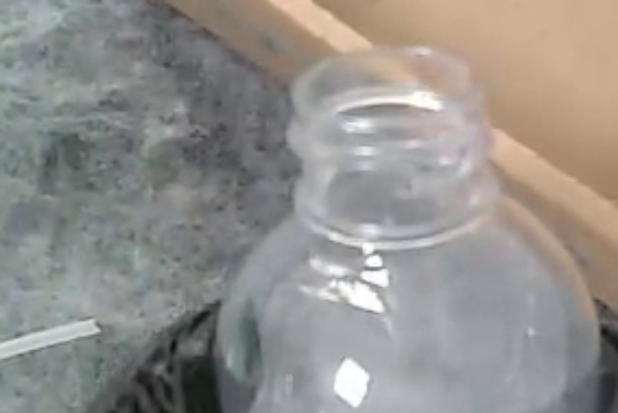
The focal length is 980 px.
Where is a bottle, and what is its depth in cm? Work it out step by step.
Pixel: (407, 333)
Edges: (221, 376), (597, 376)
Size in pixels = 597 − 221 = 376 px
Real size ≈ 4.6 cm
Distance = focal length × real size / size in pixels = 980 × 4.6 / 376 = 12.0 cm
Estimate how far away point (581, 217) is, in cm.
16.2
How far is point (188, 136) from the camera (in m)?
0.213
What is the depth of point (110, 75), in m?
0.216
